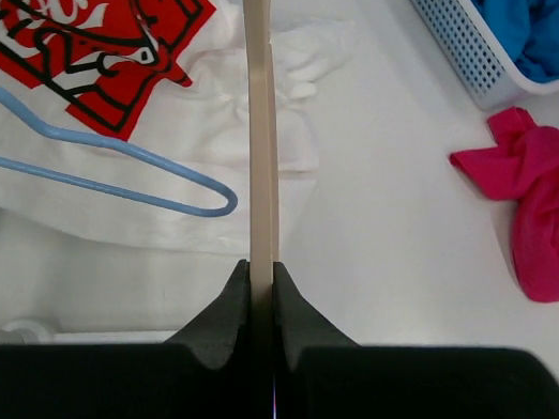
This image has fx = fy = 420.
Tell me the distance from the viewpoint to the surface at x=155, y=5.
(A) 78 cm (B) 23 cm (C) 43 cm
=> (C) 43 cm
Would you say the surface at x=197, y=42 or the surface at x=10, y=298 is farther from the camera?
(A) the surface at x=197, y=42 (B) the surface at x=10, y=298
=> (A) the surface at x=197, y=42
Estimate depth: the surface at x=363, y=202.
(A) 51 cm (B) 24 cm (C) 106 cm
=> (A) 51 cm
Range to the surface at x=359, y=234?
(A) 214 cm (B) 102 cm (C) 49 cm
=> (C) 49 cm
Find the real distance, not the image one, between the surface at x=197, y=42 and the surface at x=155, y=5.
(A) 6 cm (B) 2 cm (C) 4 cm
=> (A) 6 cm
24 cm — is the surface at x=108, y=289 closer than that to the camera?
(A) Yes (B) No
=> (B) No
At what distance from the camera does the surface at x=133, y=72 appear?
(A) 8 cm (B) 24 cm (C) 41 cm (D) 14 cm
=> (C) 41 cm
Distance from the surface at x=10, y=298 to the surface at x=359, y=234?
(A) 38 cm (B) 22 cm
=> (A) 38 cm
